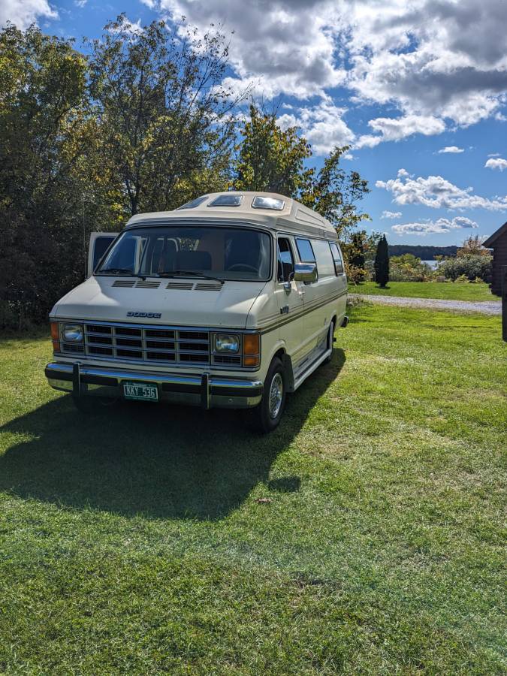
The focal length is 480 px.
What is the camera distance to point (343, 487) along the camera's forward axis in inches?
161

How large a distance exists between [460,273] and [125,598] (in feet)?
135

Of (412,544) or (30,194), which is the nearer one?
(412,544)

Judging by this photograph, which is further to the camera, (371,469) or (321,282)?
(321,282)

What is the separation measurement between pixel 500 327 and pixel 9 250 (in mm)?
13215

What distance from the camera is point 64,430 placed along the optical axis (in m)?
5.31

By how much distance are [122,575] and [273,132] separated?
18.1 meters

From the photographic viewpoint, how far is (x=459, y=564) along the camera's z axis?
3119mm

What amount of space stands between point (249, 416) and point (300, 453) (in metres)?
0.66

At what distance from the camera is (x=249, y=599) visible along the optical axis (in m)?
2.74

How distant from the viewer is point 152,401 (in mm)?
4762

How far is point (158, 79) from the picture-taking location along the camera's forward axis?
15.8m

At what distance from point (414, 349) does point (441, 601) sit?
7824mm

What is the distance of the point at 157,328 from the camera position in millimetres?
4730

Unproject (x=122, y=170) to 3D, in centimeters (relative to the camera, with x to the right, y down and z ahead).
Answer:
(-427, -546, 1569)

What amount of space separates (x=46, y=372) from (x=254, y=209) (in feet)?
10.6

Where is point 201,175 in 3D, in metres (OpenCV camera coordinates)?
(-1.80, -5.64, 16.75)

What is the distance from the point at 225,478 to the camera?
427 centimetres

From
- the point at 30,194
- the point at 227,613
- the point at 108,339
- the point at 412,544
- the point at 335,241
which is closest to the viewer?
the point at 227,613

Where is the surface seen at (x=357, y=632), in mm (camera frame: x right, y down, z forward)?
(540, 1535, 2514)

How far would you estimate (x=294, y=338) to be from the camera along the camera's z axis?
19.3 feet

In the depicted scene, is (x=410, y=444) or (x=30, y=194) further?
(x=30, y=194)

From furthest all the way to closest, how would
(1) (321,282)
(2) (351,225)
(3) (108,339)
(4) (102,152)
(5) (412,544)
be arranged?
(2) (351,225)
(4) (102,152)
(1) (321,282)
(3) (108,339)
(5) (412,544)
